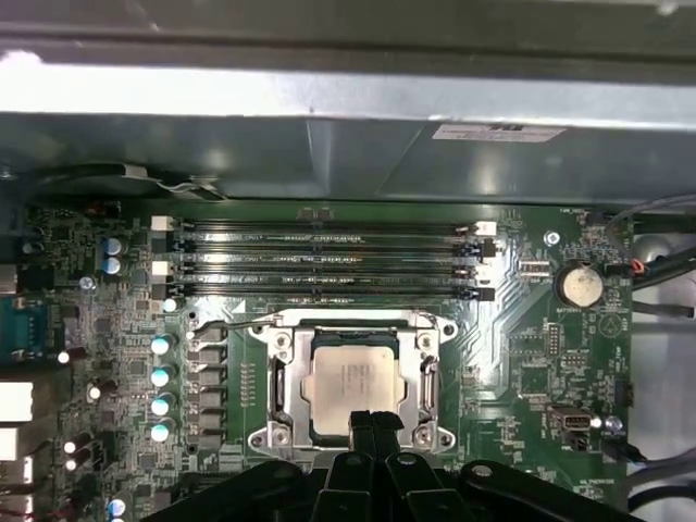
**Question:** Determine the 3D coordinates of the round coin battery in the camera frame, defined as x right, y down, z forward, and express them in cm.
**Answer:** (11.5, 1.0, 21.2)

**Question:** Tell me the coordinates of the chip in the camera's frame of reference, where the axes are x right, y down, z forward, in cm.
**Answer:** (0.5, 5.2, 20.5)

